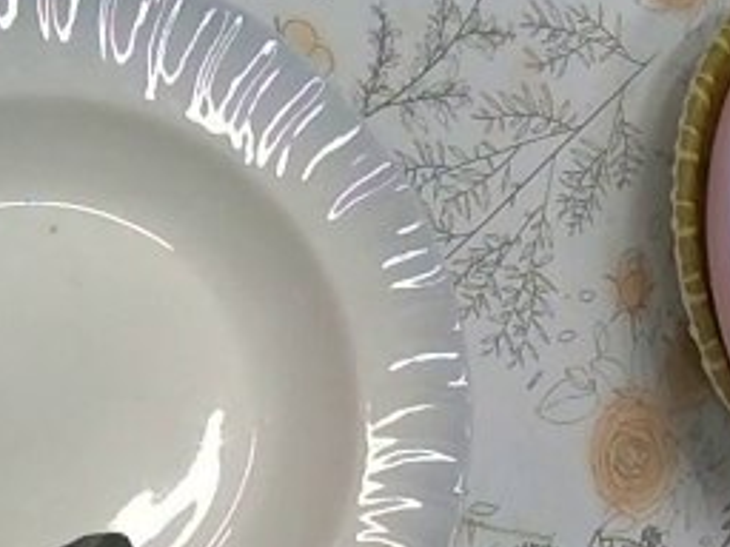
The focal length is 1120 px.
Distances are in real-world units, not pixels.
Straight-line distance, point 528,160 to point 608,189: 0.033 m.
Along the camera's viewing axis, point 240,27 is 0.252 m out.
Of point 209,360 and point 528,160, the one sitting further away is point 528,160.
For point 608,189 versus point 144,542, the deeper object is point 608,189.
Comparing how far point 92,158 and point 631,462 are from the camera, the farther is point 631,462.
